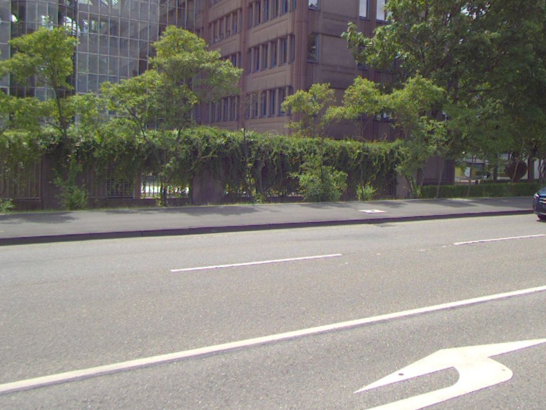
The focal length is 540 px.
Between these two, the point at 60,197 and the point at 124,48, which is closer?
the point at 60,197

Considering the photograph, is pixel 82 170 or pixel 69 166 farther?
pixel 82 170

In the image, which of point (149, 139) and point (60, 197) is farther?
point (149, 139)

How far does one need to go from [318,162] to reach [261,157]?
2.29 metres

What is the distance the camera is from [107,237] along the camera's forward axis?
33.4 ft

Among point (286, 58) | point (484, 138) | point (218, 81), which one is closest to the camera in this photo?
point (218, 81)

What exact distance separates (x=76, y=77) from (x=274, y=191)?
33715 millimetres

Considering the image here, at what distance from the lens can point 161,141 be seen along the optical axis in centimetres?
1505

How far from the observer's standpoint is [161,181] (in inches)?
607

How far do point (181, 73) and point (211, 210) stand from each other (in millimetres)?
4423

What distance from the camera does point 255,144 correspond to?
1865cm

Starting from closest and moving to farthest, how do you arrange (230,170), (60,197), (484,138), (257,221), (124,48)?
(257,221) → (60,197) → (230,170) → (484,138) → (124,48)

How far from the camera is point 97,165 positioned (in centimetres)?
1580

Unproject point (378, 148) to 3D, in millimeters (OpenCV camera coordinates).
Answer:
(4288, -2221, 21817)

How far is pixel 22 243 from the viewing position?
9351 millimetres

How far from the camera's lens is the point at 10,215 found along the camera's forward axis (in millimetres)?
11485

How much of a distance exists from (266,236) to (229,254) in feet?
6.85

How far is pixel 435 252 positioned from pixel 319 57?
2451cm

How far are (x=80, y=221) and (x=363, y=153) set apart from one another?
43.1 feet

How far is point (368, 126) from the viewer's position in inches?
1327

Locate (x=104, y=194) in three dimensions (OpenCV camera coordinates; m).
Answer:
(-5.21, -0.32, 16.49)

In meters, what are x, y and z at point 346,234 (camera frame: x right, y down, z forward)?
(1.50, 0.58, 11.09)

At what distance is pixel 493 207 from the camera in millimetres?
16818
